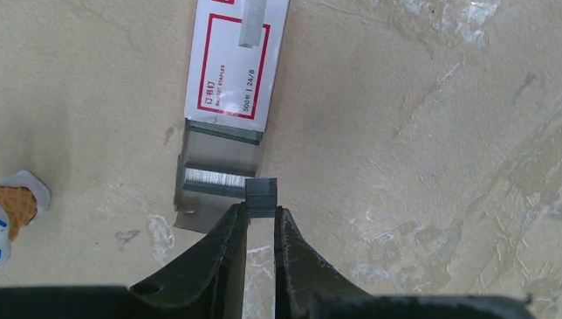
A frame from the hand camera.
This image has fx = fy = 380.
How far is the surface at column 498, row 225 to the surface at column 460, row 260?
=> approximately 2.8 cm
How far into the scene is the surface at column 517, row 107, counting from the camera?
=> approximately 18.0 cm
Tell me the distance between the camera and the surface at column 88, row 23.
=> approximately 17.3 cm
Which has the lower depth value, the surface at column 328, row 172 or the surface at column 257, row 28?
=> the surface at column 257, row 28
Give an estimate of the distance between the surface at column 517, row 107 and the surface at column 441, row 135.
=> approximately 3.8 cm
